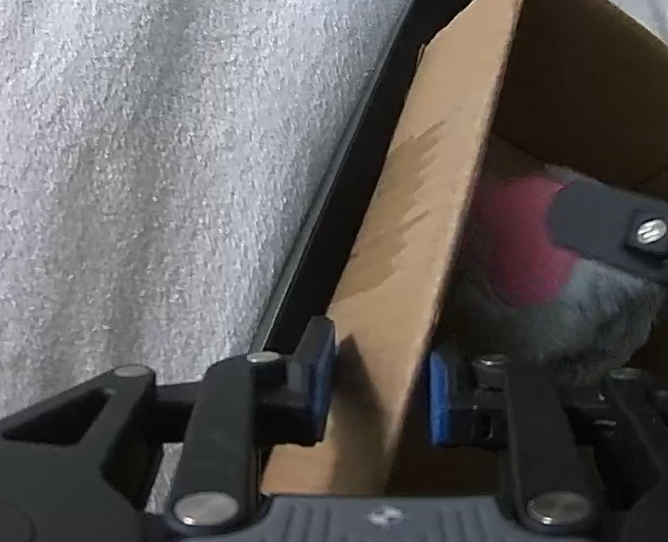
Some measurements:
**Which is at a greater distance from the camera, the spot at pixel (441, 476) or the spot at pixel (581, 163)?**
The spot at pixel (581, 163).

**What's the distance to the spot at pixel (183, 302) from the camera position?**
20.4 centimeters.

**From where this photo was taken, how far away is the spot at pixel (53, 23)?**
20.9 centimeters.

